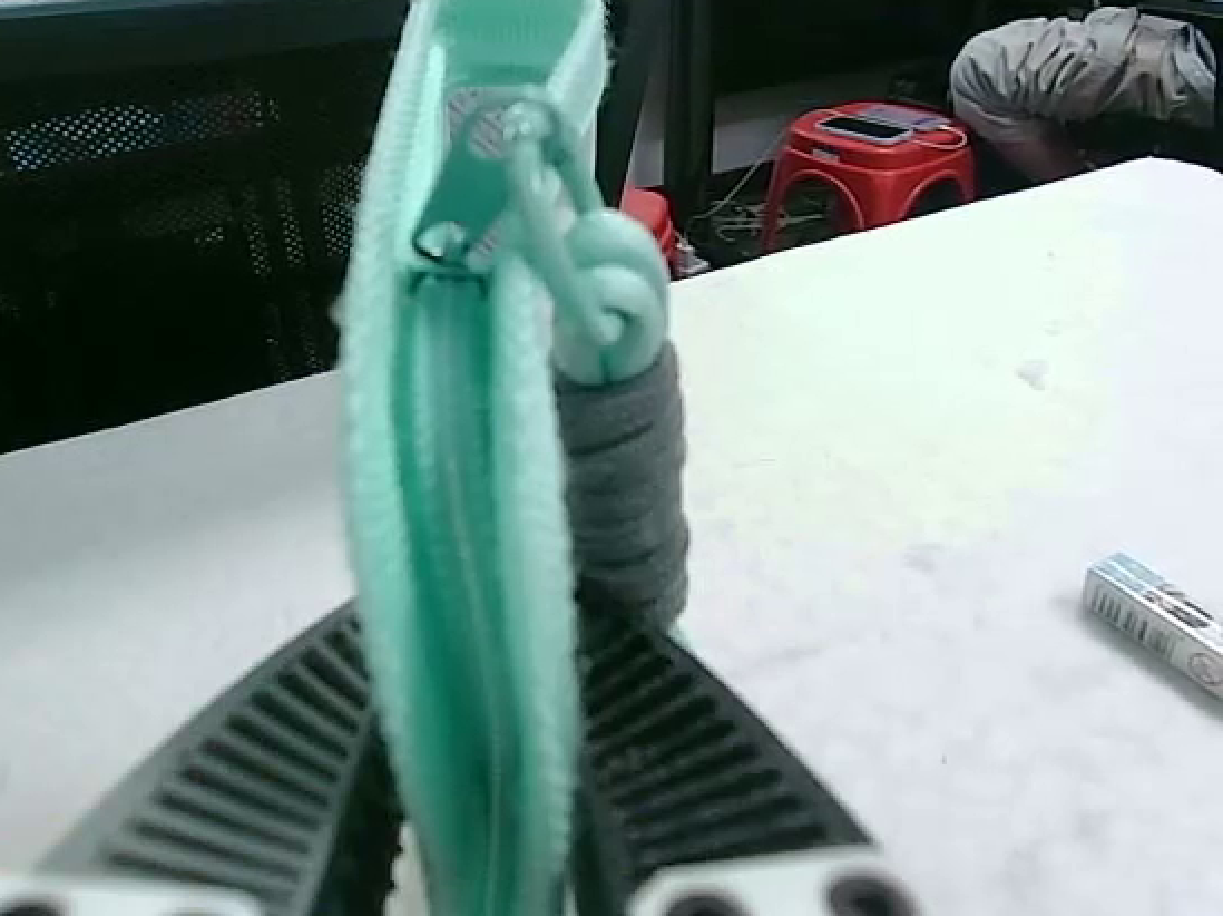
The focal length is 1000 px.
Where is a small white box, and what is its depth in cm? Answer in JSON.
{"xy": [1157, 618], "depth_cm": 33.1}
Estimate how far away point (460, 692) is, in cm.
10.2
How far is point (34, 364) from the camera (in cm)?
55.3
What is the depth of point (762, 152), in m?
2.468
